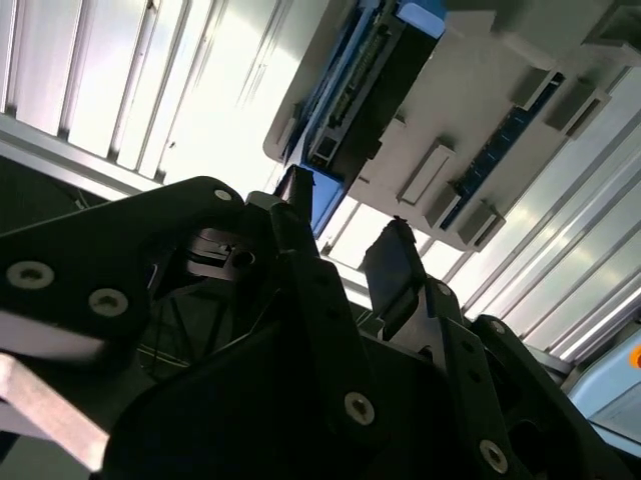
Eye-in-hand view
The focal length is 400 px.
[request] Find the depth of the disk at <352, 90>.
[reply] 15.3 cm.
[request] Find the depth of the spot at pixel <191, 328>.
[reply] 142.0 cm.
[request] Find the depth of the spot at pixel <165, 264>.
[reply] 9.2 cm.
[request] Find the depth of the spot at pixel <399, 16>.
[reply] 13.2 cm.
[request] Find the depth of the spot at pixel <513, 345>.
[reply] 10.8 cm.
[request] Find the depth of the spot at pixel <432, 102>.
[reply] 29.4 cm.
